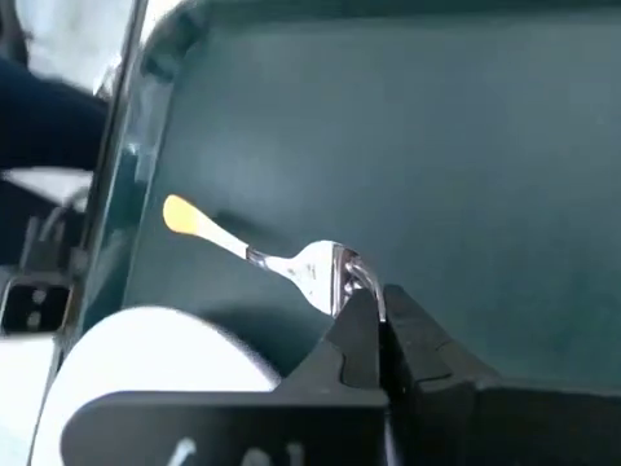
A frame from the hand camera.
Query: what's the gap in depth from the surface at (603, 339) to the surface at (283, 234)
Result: Roughly 8.5 cm
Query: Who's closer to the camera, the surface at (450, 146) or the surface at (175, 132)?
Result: The surface at (450, 146)
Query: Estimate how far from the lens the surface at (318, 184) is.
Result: Roughly 22.4 cm
